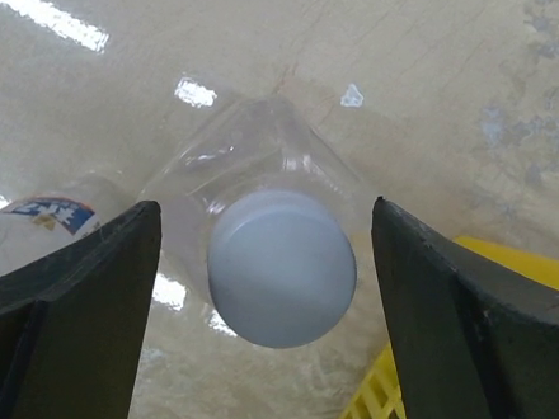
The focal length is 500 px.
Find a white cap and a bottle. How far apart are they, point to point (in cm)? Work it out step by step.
White cap: pixel (280, 252), depth ≈ 13.1 cm
Bottle: pixel (263, 205), depth ≈ 13.3 cm
Difference in the image plane ≈ 1.3 cm
Depth difference = 13.3 − 13.1 = 0.2 cm
Straight-line distance = √(difference in the image plane² + depth difference²) = √(1.3² + 0.2²) = 1.3 cm
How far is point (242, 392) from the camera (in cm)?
37.2
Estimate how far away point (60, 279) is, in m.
0.086
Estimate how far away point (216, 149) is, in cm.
35.7
